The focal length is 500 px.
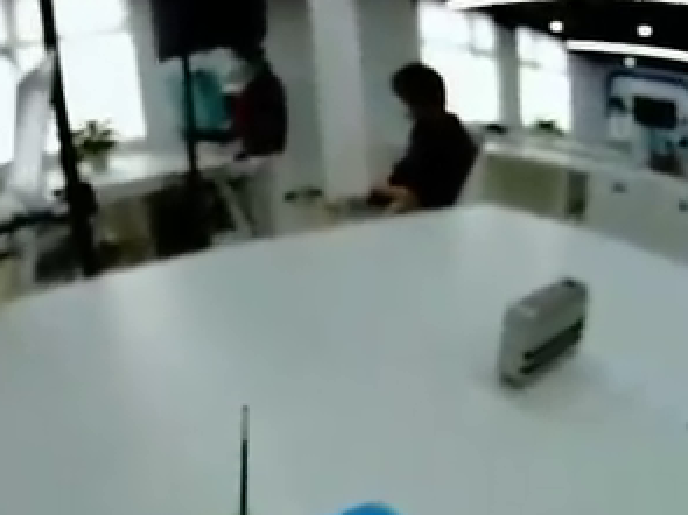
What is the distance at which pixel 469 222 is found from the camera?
977 millimetres

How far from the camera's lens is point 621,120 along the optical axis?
180.44 inches

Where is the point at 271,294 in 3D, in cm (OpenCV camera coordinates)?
(-8.7, 4.5, 58.9)

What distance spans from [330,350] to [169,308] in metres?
0.22

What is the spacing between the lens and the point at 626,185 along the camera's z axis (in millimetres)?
2222

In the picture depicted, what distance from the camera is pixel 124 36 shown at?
3.60 m

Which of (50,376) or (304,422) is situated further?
(50,376)

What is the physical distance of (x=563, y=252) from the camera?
0.80m

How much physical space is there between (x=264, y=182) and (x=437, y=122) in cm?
96.5

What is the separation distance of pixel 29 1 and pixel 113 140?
1830mm

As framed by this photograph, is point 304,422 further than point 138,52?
No

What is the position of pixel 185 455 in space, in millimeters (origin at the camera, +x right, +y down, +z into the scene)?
(-105, 133, 300)

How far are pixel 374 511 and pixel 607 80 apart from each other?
7374mm

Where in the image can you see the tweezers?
[243,495]

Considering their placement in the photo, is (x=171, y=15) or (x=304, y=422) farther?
(x=171, y=15)

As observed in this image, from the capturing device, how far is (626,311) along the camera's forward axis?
561mm

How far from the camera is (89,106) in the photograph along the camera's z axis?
3578 millimetres

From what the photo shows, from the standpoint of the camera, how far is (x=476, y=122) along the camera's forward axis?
5304 mm
